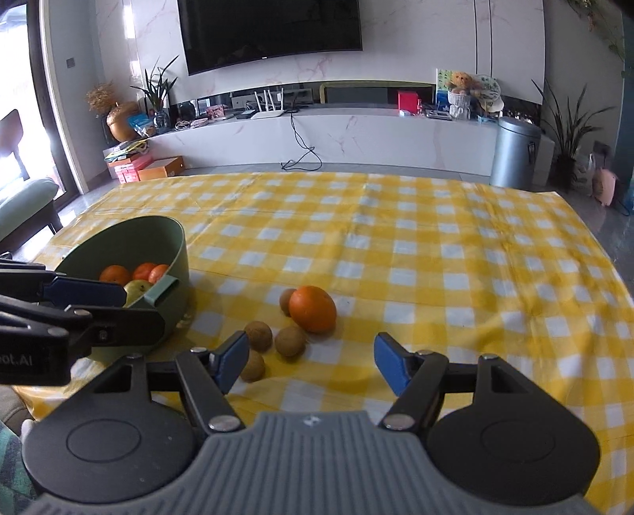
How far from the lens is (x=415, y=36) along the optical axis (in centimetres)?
128.1

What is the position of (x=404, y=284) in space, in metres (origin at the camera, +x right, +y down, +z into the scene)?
(0.101, 0.020, 0.315)

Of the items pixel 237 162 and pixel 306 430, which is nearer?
pixel 306 430

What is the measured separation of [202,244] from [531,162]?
5.055 ft

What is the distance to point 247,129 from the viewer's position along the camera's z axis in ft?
5.567

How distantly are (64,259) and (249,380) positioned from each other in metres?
0.287

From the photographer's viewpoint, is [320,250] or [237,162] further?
[237,162]

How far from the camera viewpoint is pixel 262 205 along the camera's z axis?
0.488 m

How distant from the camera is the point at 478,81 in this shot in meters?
1.315

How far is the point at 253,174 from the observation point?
1.989 ft

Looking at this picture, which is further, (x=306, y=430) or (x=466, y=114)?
(x=466, y=114)

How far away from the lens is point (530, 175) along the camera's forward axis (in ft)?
3.875

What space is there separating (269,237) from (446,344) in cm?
27.0

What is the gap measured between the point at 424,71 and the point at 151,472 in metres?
1.967

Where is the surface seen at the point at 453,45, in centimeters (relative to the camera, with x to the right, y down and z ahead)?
(83.9, -131.0, 124.6)

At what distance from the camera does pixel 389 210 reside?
44.0cm

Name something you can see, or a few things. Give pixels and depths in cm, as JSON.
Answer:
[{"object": "metal bin", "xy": [515, 154], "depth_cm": 114.7}, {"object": "tablecloth", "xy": [436, 257], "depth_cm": 34.5}, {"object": "white TV cabinet", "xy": [357, 134], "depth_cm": 157.3}]

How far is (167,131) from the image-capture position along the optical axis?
1880 millimetres
